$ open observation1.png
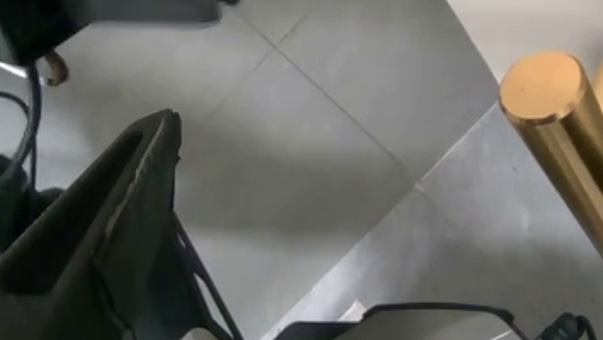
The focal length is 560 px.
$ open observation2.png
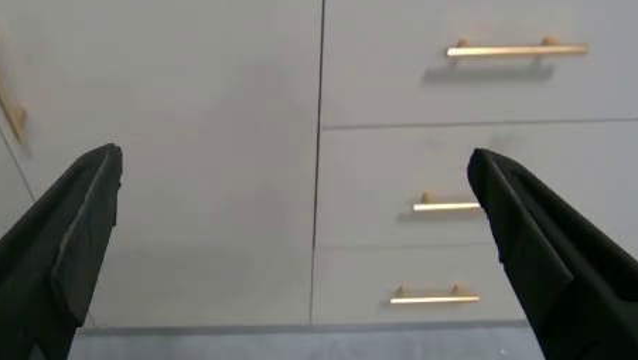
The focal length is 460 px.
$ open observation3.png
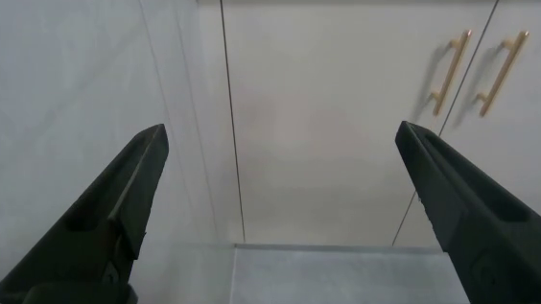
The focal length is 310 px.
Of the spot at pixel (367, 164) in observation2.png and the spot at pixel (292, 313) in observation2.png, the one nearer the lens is the spot at pixel (367, 164) in observation2.png.
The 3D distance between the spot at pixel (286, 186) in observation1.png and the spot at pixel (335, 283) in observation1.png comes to 0.241 meters.
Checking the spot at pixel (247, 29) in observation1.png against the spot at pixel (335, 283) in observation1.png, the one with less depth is the spot at pixel (247, 29) in observation1.png.
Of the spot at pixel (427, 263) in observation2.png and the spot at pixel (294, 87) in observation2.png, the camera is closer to the spot at pixel (294, 87) in observation2.png.
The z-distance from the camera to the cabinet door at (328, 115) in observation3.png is 0.519 meters.
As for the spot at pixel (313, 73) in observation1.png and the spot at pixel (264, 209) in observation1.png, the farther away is the spot at pixel (264, 209) in observation1.png.
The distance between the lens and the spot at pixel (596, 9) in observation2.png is 0.471 meters.
